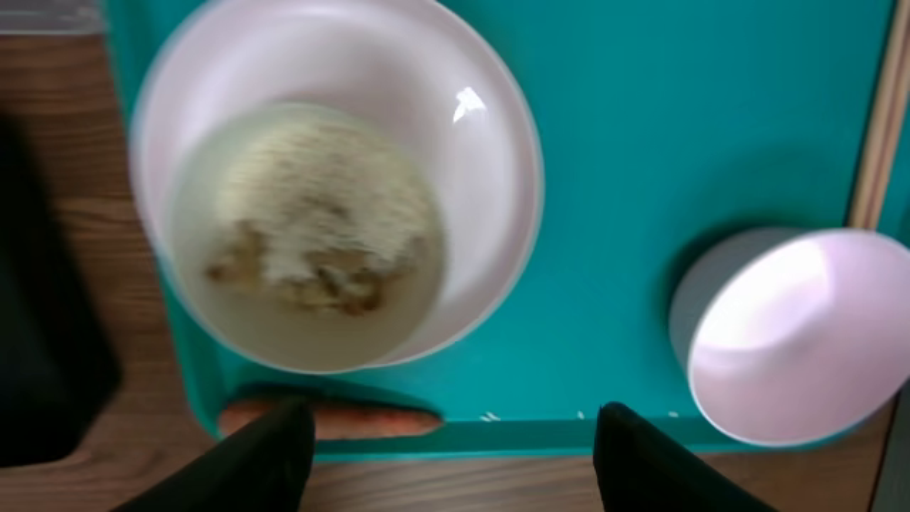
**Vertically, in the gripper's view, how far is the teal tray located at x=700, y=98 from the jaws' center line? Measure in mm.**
Move 42 millimetres up.

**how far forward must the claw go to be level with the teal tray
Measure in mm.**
171 millimetres forward.

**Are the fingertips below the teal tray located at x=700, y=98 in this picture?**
Yep.

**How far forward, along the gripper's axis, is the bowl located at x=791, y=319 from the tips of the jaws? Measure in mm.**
That'd be 152 millimetres.

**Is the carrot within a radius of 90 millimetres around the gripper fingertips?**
nope

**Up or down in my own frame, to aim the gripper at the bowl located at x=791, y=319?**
Move the gripper down.

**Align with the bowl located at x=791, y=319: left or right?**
Right.

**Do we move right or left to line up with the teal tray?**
Right, no doubt.

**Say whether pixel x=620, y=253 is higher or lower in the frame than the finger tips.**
In the frame, pixel x=620, y=253 appears higher than the finger tips.

